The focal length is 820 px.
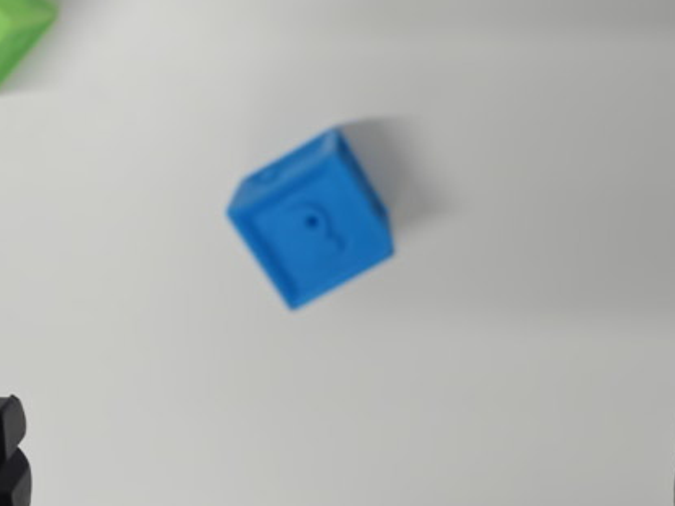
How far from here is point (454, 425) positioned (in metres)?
0.436

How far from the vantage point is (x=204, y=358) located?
42.6 cm

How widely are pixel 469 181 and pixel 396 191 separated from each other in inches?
1.39

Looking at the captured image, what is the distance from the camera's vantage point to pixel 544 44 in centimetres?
36.7

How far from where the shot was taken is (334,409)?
0.434 meters

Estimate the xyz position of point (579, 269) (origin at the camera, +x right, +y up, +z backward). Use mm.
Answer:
(120, -8, -404)

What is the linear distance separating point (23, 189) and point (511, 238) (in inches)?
9.24

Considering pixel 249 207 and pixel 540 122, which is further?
pixel 540 122

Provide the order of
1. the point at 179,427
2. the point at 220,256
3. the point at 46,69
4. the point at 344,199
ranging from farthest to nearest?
the point at 179,427
the point at 220,256
the point at 46,69
the point at 344,199

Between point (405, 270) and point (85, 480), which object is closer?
point (405, 270)

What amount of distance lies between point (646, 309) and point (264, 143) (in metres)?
0.207

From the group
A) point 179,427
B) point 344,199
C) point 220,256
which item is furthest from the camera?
point 179,427

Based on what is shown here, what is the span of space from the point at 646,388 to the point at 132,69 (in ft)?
0.984

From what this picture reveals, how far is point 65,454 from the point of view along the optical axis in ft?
1.468

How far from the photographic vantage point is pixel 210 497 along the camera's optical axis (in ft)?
1.491

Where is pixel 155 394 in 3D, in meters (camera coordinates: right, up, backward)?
(-0.093, -0.072, -0.434)

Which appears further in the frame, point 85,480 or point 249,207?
point 85,480

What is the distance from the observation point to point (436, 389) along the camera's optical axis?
429 mm

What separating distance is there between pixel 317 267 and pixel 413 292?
7.4 cm

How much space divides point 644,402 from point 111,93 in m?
0.307

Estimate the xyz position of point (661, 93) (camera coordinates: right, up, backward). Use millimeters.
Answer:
(150, 74, -373)

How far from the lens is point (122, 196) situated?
397 millimetres

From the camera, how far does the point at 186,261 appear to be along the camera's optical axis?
0.408 meters
